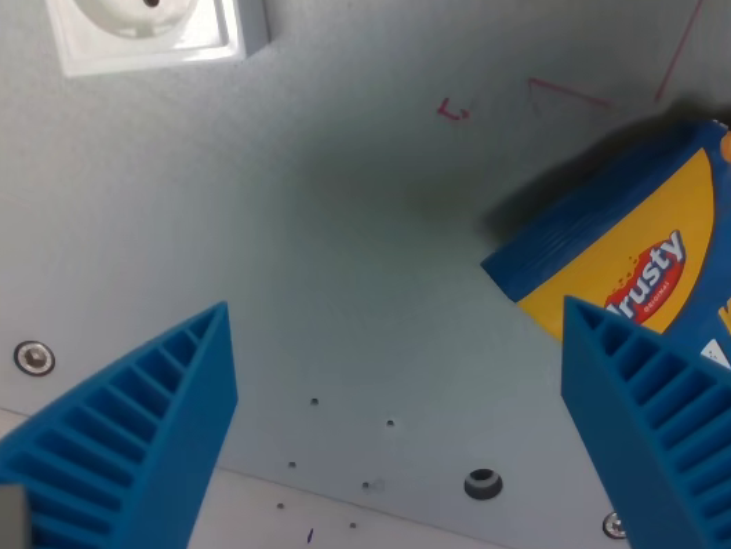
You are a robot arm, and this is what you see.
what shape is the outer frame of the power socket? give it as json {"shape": "square"}
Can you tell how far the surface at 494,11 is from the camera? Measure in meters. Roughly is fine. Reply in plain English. Around 0.31 m.
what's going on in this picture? a gripper with two blue ribbed fingers is over a grey metal surface, with a blue and yellow snack packet on the right and a white socket at the top left.
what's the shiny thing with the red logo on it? a snack packet
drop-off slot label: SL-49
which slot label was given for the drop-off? SL-49
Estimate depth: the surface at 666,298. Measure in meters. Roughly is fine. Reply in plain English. Its depth is about 0.32 m.
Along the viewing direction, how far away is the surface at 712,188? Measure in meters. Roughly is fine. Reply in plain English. It's roughly 0.30 m from the lens.
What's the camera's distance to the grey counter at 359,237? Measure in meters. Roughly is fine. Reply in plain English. Approximately 0.35 m.
